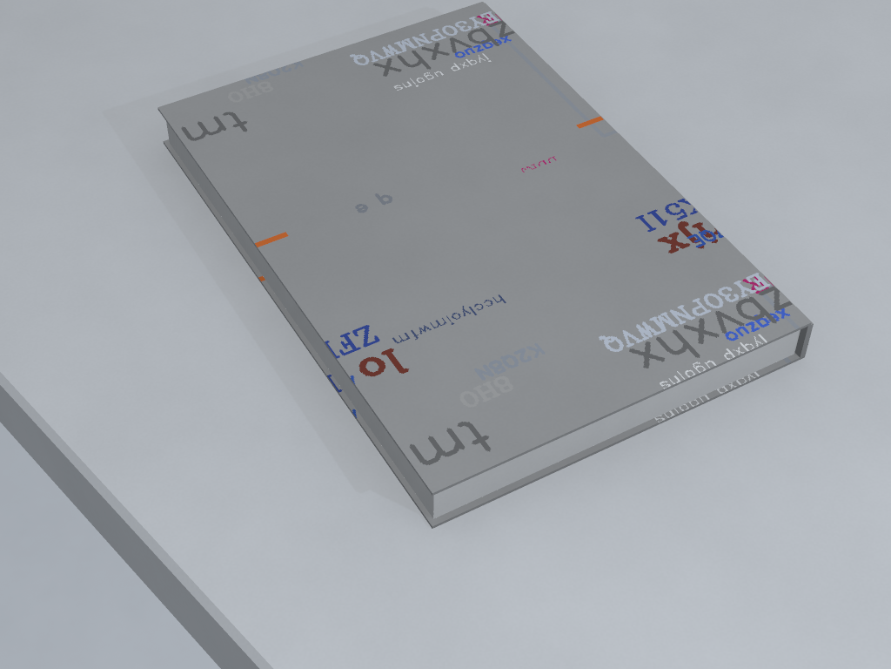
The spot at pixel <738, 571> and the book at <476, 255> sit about 12.4 cm from each other.
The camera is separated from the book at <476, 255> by 45.7 cm.
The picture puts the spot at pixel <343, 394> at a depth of 43.8 cm.
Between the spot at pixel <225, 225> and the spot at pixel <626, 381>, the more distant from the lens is the spot at pixel <225, 225>.
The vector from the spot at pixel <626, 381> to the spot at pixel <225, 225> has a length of 14.4 cm.
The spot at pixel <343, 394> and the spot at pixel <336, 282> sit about 3.4 cm from each other.
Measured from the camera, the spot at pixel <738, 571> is 39.8 cm away.
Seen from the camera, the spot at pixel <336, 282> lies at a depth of 44.9 cm.
